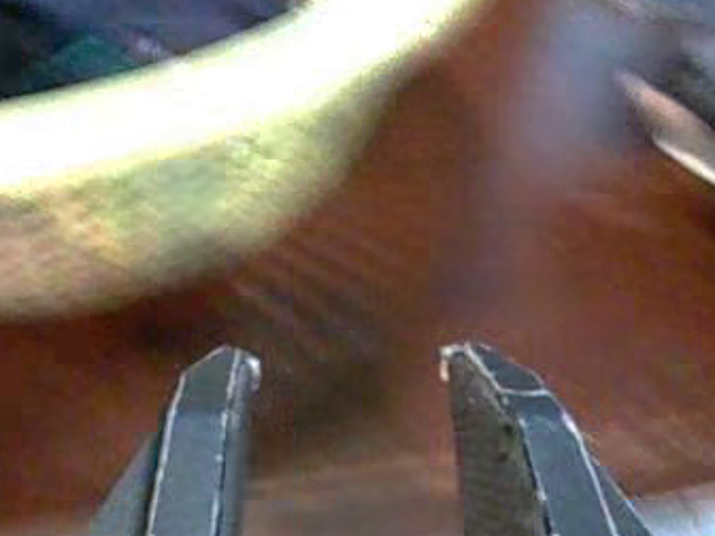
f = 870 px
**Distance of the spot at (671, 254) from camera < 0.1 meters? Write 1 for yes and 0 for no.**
0

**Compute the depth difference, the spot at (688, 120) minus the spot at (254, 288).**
0.048 meters

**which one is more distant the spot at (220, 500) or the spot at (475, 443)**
the spot at (475, 443)

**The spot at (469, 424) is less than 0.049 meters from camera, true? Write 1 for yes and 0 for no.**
0

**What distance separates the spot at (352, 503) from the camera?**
0.237 meters

